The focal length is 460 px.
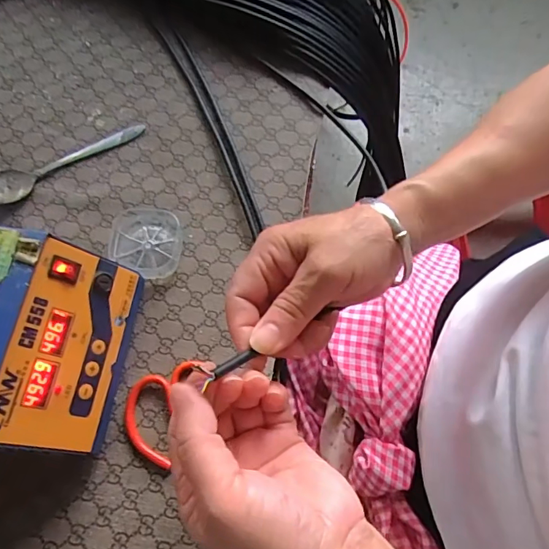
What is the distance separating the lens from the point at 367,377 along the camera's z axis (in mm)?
349

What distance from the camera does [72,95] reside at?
42.4 cm

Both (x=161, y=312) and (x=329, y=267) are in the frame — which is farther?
(x=161, y=312)

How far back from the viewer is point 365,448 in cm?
34.1

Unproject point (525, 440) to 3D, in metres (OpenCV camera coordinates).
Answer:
(0.138, 0.091, 0.258)

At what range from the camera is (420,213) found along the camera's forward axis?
26.2cm

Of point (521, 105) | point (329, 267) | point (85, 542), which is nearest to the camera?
point (329, 267)

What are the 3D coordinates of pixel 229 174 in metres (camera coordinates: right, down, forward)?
(-0.041, -0.089, 0.408)

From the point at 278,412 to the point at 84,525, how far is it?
0.604 feet

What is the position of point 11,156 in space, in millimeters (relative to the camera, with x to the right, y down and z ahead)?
(-236, -107, 406)

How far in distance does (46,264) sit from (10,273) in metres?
0.022

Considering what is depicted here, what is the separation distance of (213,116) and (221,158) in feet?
0.141

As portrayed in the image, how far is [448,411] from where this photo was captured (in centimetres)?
31.1

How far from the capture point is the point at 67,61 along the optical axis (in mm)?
431

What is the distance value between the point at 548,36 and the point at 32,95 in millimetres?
996

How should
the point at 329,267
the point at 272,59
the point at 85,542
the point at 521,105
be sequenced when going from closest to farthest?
the point at 329,267 → the point at 521,105 → the point at 85,542 → the point at 272,59

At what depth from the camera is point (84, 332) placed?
31.6cm

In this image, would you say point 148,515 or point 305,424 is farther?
point 305,424

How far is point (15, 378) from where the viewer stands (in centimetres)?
28.0

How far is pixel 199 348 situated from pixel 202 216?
11.4 cm

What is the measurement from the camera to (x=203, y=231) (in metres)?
0.394

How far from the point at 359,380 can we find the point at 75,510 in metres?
0.223

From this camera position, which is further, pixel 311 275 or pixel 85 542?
pixel 85 542
